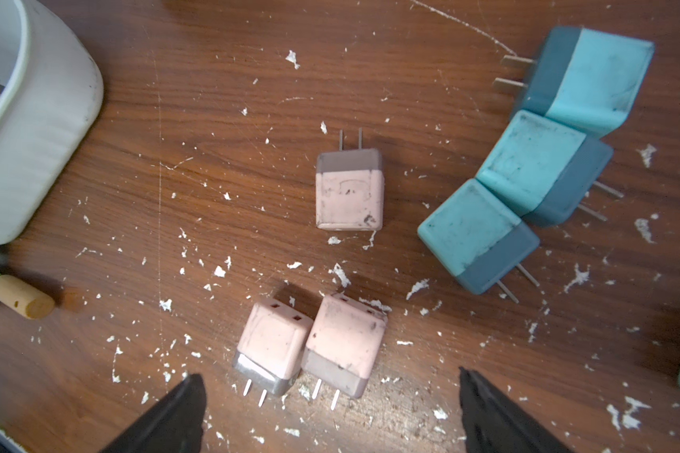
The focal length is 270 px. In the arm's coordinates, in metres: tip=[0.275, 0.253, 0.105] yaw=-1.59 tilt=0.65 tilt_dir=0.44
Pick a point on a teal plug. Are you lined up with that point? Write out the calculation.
Teal plug: pixel (586, 71)
Going straight down, the gripper lands at: (356, 345)
Offset right in the picture ~ 0.115 m
Offset up in the picture ~ 0.131 m
Picture right, in the arm's axes = (cos(yaw), sin(yaw)) = (cos(-1.59), sin(-1.59)) = (-0.019, -1.000)
Picture up, in the arm's axes = (-sin(yaw), cos(yaw)) = (1.000, -0.019)
Move = offset right * picture right + offset up * picture up = 0.115 * (-0.019, -1.000) + 0.131 * (1.000, -0.019) = (0.129, -0.117) m
Goal = tip + move = (0.275, 0.253) + (0.129, -0.117) = (0.404, 0.136) m
Length of the move = sqrt(0.129**2 + (-0.117)**2) = 0.174 m
Lined up (within 0.02 m)? 0.174 >= 0.02, so no
